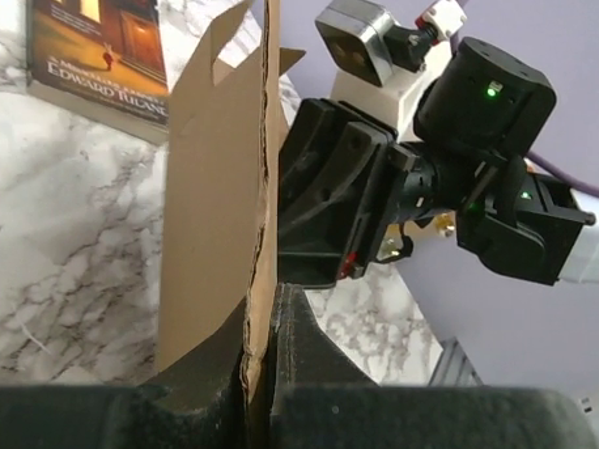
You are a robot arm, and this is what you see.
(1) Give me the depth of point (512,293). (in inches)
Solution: 31.4 inches
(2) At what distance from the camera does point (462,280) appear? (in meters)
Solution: 0.824 meters
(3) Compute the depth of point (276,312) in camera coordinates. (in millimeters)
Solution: 117 millimeters
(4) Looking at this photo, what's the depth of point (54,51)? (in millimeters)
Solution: 414 millimeters
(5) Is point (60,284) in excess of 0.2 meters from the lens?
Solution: yes
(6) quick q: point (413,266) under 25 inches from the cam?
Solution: no
